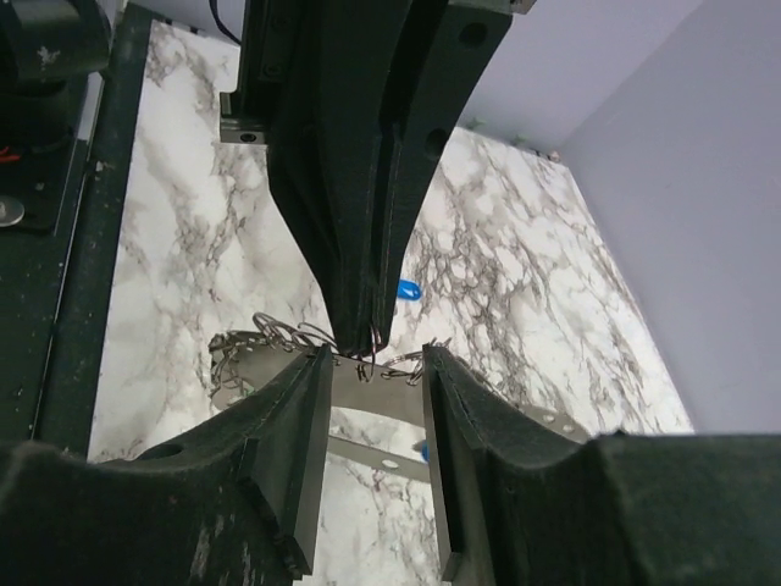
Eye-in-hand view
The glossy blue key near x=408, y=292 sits 36.7 cm from the gripper's fingertips.
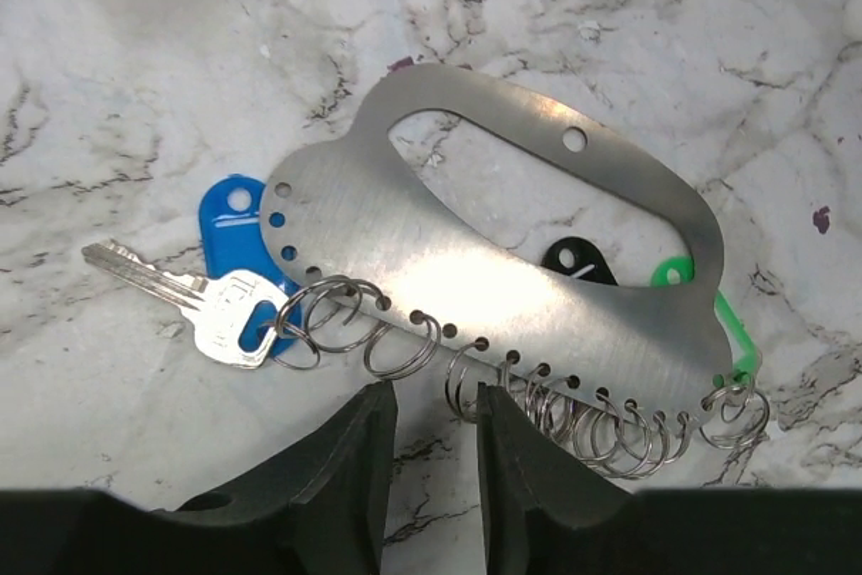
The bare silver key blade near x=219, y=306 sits 6.2 cm from the gripper's fingertips.
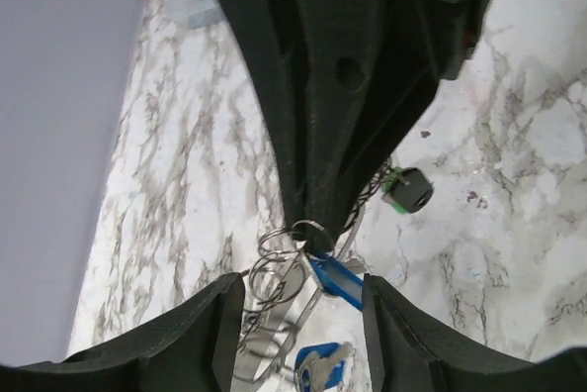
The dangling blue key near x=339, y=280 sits 1.6 cm from the gripper's fingertips.
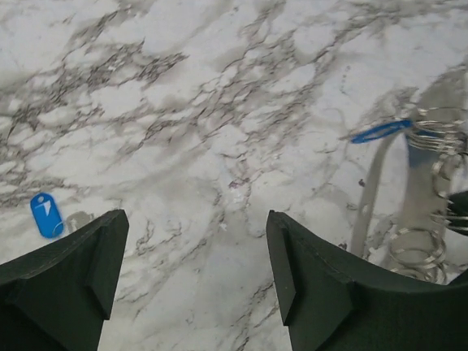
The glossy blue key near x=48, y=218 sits 21.9 cm from the gripper's fingertips.
